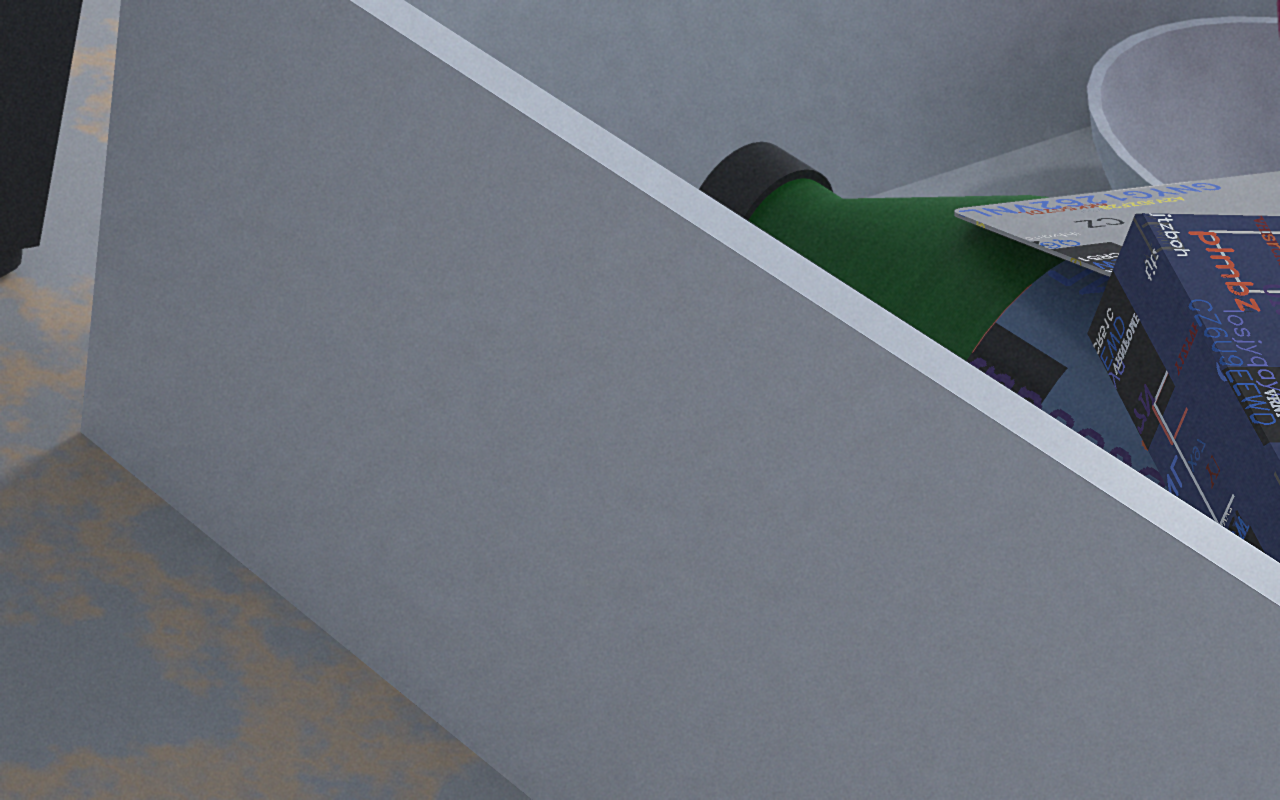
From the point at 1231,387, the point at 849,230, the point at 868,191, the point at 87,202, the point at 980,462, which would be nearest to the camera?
the point at 980,462

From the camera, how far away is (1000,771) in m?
0.543

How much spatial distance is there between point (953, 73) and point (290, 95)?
0.246m

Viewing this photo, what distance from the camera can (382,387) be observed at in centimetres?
63.0

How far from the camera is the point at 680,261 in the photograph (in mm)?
566

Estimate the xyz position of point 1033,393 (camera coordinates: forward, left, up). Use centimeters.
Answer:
(66.0, -7.1, 0.1)

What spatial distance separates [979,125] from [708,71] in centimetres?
10.3

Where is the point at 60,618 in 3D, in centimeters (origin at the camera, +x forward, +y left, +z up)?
(65.2, 10.3, -3.9)

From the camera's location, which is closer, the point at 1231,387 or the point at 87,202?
the point at 1231,387

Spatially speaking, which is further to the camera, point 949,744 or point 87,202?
point 87,202

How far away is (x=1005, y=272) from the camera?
67.4 centimetres

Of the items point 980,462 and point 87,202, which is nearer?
point 980,462

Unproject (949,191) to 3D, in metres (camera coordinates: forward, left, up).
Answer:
(0.844, -0.072, 0.048)

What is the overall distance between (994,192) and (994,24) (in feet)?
0.129

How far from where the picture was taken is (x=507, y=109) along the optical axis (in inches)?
23.10

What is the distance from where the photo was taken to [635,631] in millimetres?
597

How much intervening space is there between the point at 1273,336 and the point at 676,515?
0.101 meters

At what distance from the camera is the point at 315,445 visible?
64.9cm

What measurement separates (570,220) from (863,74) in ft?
0.790

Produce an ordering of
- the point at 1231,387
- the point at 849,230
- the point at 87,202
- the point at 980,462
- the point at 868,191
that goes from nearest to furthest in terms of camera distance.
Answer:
the point at 980,462
the point at 1231,387
the point at 849,230
the point at 87,202
the point at 868,191

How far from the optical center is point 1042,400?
0.658 metres

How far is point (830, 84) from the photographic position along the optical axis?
80.4 centimetres

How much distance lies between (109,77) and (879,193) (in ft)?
0.583
